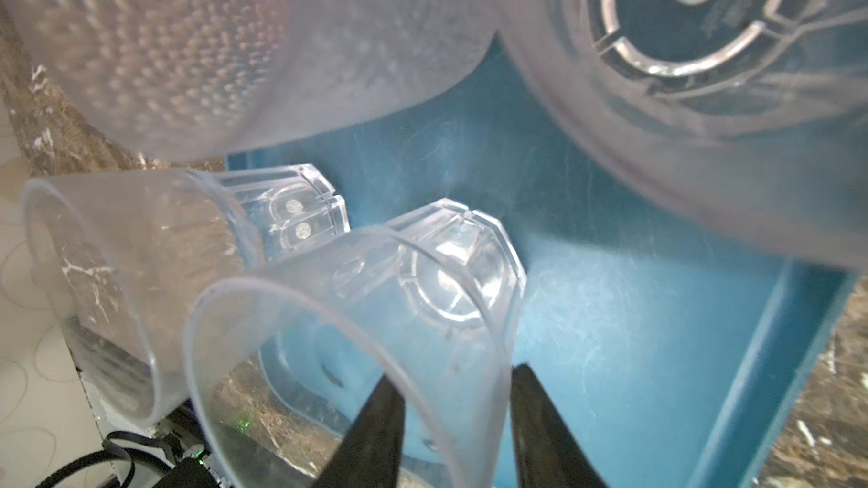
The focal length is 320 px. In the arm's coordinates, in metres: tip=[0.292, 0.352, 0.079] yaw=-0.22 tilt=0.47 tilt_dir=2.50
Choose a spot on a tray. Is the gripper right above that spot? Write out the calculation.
Tray: at (676, 328)
Spot straight below the gripper: (509, 284)
Error right in the image ≈ 0.066 m
Error up in the image ≈ -0.004 m
Image right, in the arm's axes = (cos(yaw), sin(yaw)) = (cos(-0.22), sin(-0.22)) = (0.976, -0.218)
Image up, in the arm's axes = (-sin(yaw), cos(yaw)) = (0.218, 0.976)
Move = error right × image right + error up × image up = 0.066 × (0.976, -0.218) + (-0.004) × (0.218, 0.976) = (0.064, -0.018) m
New position = tip + move = (0.292, 0.352) + (0.064, -0.018) = (0.356, 0.334) m
Length of the move = √(0.064² + (-0.018)²) = 0.066 m
Lined up (within 0.02 m)? 0.066 ≥ 0.02, so no
